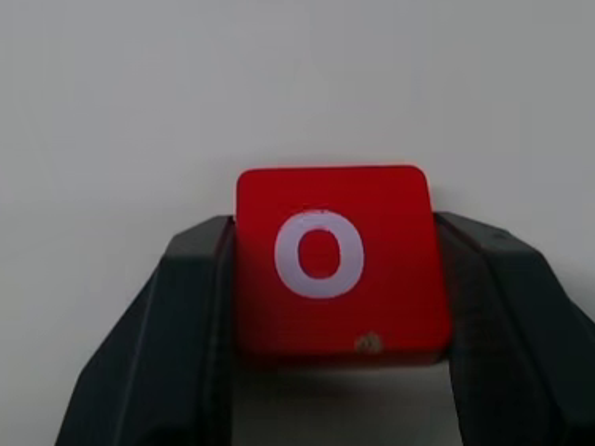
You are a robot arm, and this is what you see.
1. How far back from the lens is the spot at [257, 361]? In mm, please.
89 mm.
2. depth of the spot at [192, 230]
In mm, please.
92 mm.
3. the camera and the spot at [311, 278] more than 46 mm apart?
Yes.
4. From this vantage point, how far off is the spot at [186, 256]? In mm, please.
78 mm.
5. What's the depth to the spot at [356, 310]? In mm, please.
89 mm.
